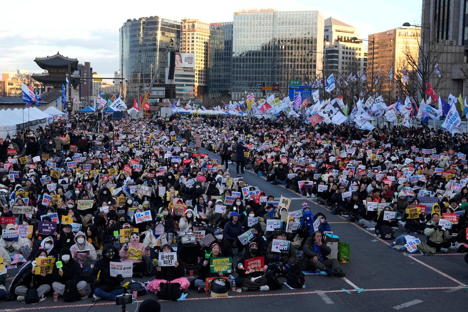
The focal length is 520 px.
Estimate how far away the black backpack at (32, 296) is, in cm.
934.4
